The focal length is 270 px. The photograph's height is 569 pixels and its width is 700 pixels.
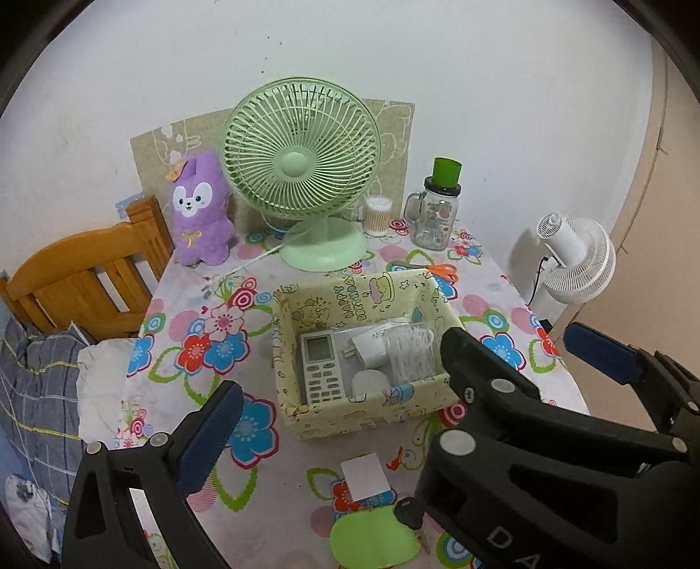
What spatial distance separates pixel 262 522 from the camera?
205 millimetres

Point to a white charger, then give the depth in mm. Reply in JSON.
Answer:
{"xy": [372, 348], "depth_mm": 328}

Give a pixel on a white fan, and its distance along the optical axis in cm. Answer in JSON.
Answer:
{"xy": [573, 262], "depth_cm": 58.3}

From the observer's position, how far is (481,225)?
0.696 m

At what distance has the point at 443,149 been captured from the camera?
1.687ft

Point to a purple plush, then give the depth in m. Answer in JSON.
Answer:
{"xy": [201, 210], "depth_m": 0.417}

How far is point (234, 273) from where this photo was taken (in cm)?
47.2

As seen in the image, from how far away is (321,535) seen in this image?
202mm

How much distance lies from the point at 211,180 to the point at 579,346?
55.6cm

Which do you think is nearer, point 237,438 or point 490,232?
point 237,438

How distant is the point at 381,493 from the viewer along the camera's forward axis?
9.36 inches

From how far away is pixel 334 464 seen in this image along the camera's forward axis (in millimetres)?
260

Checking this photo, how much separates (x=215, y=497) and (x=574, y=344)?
0.359 m

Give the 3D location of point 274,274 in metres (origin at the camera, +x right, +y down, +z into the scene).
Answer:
(-0.143, -0.057, 0.470)

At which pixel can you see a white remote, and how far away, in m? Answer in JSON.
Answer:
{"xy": [322, 368], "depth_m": 0.314}

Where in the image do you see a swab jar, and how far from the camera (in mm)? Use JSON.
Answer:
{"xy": [379, 214], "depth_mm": 526}

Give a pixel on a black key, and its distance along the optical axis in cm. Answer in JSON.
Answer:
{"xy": [409, 512], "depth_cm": 21.1}

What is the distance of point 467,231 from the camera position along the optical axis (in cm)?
60.6

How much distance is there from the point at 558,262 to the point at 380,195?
1.848 feet

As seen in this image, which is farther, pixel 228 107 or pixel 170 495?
pixel 228 107

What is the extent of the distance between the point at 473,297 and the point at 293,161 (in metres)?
0.365

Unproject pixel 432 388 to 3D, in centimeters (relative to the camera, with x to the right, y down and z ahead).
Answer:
(7.3, 7.5, 23.0)

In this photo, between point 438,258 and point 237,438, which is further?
point 438,258
